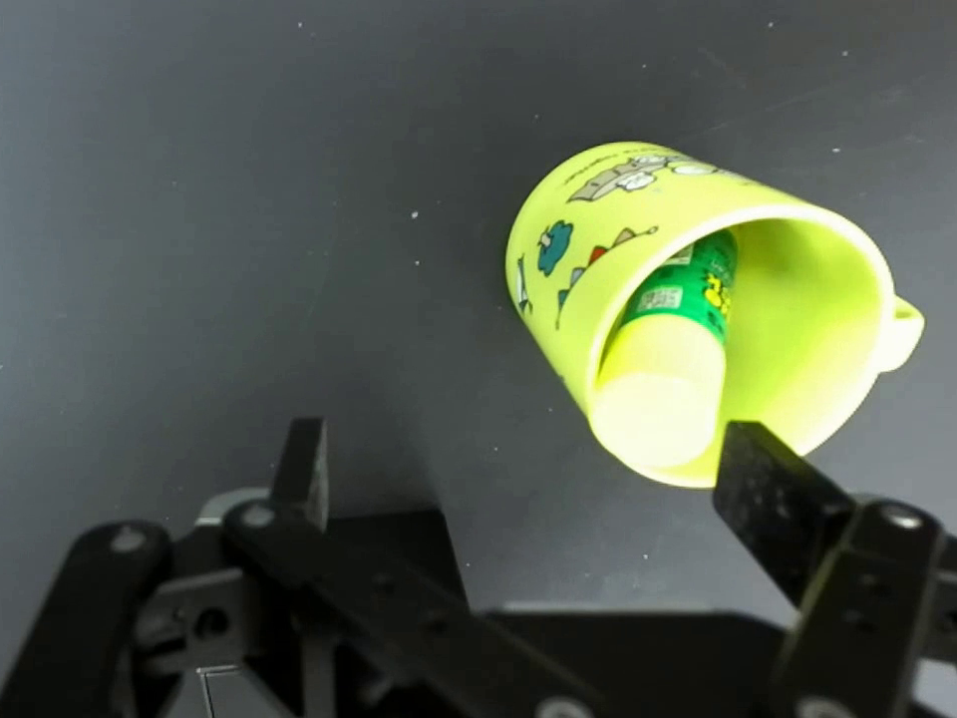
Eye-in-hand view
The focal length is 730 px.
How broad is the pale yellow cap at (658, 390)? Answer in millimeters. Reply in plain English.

Best guess: 30 mm.

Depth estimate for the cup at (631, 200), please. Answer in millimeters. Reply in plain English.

Maybe 212 mm.

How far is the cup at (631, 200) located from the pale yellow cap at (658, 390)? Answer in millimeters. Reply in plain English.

Roughly 59 mm.

